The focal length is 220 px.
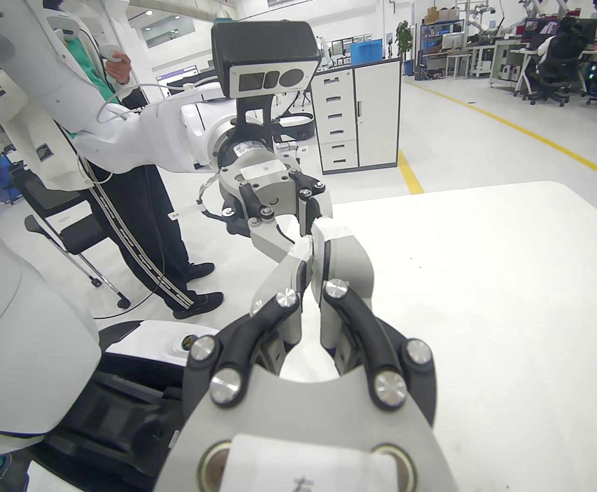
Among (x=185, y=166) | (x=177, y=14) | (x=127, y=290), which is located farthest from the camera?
(x=177, y=14)

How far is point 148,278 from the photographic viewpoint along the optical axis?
102.3 centimetres

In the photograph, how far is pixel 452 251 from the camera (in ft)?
1.188

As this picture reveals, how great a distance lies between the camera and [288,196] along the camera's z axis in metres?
0.197

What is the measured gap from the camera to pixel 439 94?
4.503 m

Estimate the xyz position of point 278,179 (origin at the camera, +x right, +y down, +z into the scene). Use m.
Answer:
(-0.020, -0.048, 0.189)

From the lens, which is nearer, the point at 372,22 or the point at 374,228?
the point at 374,228

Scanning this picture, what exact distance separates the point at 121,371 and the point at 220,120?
33.47 inches

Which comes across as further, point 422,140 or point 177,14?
point 177,14

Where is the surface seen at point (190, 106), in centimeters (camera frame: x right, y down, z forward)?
(-13.8, -15.8, 26.6)

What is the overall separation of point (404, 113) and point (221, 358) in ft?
15.383

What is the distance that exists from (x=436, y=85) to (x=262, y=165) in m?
6.847

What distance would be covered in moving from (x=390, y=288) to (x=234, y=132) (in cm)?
29.2

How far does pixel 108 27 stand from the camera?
3.564m

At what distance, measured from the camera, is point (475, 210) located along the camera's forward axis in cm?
43.0

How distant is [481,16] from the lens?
4326 millimetres

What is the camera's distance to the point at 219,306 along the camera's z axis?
1.240m

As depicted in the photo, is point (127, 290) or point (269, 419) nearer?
point (269, 419)

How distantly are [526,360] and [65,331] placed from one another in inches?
23.47

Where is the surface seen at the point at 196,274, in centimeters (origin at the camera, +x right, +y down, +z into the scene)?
(-67.6, 24.9, 140.5)

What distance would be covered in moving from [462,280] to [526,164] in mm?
2635

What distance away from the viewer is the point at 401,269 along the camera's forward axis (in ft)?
1.173

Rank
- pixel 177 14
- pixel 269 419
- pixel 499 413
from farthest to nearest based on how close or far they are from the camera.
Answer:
pixel 177 14
pixel 499 413
pixel 269 419
